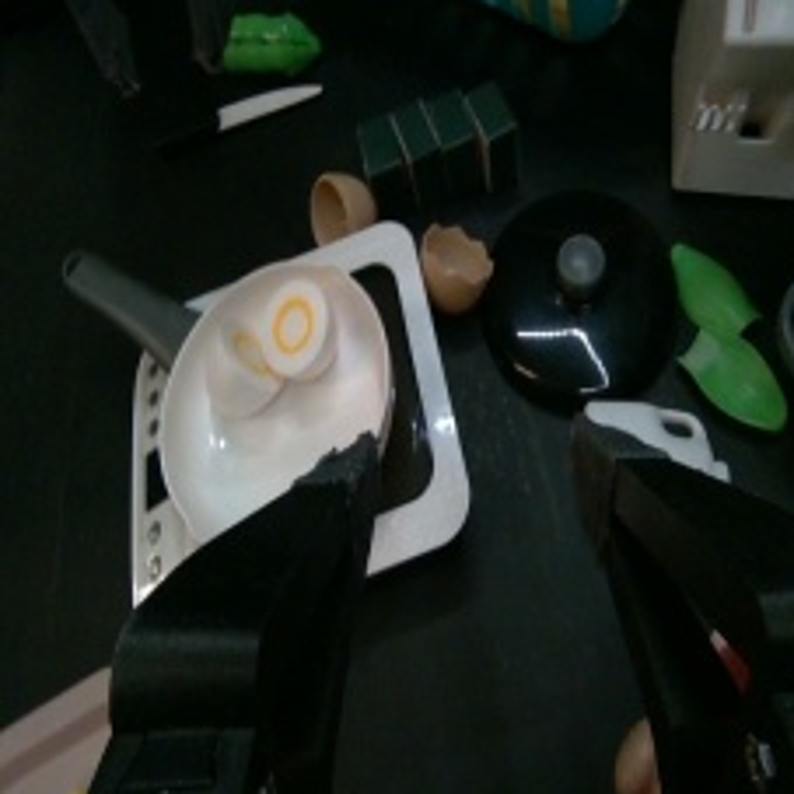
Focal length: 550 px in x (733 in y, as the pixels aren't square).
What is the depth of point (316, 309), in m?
0.26
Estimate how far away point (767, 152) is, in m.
0.30
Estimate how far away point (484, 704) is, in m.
0.25
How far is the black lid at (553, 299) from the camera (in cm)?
30.1
